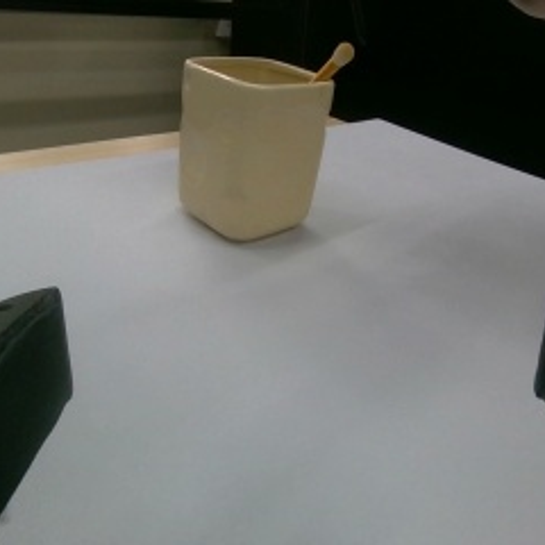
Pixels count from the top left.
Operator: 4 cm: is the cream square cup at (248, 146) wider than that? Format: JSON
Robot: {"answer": true}
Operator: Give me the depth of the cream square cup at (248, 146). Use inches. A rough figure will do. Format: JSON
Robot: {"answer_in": 12}
